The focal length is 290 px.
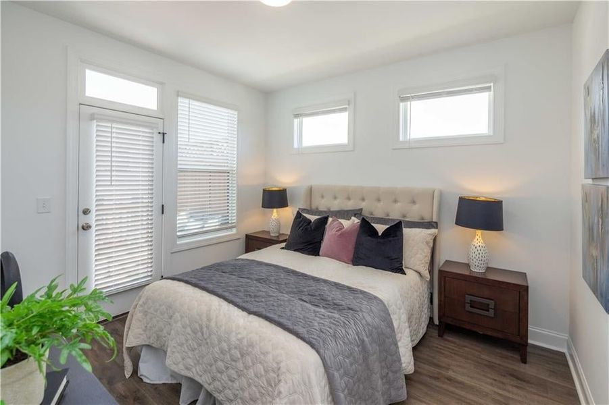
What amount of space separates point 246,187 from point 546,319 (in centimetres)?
369

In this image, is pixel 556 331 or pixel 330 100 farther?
pixel 330 100

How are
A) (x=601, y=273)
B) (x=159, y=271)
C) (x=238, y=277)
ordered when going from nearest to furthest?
(x=601, y=273)
(x=238, y=277)
(x=159, y=271)

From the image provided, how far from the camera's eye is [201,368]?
1.72 m

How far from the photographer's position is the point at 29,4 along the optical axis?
2.34m

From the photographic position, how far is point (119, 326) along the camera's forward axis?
2879 mm

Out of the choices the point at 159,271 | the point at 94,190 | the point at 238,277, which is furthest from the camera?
the point at 159,271

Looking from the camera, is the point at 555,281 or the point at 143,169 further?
the point at 143,169

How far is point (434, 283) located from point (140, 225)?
313cm

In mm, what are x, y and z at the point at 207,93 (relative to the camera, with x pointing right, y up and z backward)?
(-1231, 1390, -3738)

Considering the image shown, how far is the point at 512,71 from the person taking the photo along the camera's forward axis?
107 inches

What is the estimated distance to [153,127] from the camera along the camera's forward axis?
3.20 m

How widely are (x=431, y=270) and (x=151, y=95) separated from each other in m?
3.52

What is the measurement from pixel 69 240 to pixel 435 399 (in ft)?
10.6

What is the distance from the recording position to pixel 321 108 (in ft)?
12.9

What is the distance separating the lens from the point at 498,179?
9.14 ft

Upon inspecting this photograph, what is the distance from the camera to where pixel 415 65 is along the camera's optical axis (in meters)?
3.20

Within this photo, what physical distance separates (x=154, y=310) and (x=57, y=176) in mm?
1577

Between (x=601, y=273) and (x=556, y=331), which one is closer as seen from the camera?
(x=601, y=273)

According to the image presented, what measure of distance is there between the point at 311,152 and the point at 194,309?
2.72 m

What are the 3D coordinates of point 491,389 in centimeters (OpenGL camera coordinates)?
(131, -131, -206)

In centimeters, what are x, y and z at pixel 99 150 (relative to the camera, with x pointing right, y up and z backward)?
(-196, 49, -279)

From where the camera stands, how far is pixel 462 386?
209cm
